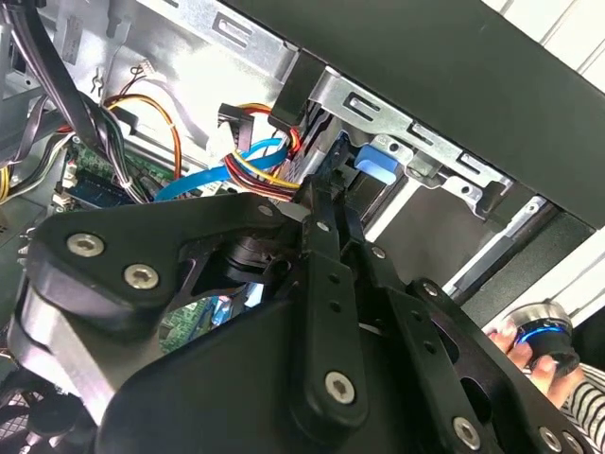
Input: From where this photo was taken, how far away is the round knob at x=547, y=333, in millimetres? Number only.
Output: 379
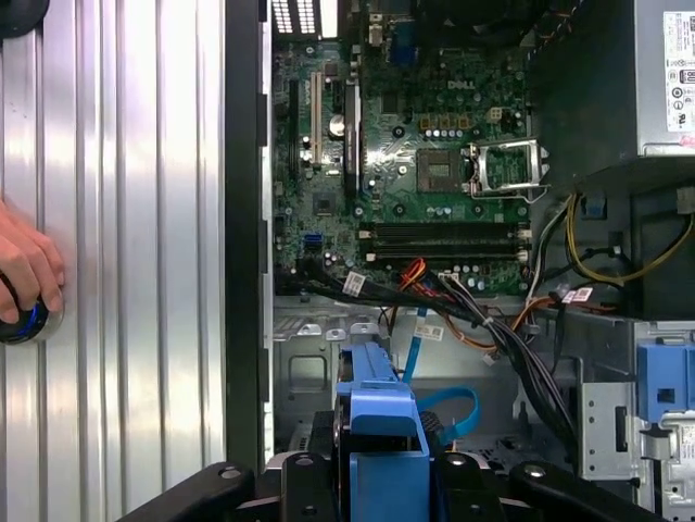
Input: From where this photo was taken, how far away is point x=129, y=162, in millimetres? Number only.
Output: 426
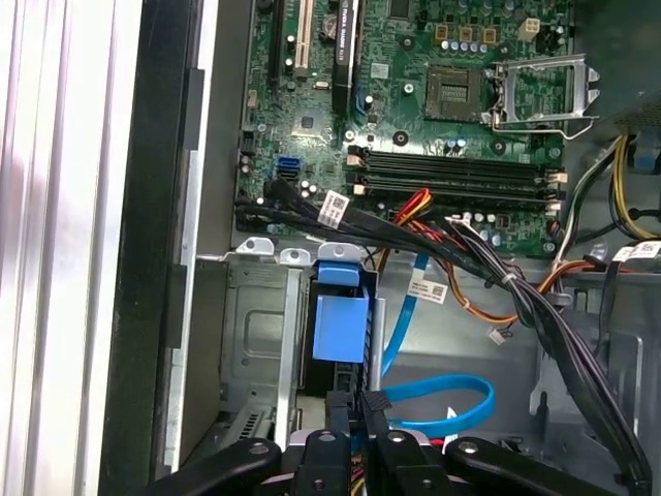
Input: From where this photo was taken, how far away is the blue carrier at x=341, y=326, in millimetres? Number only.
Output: 168
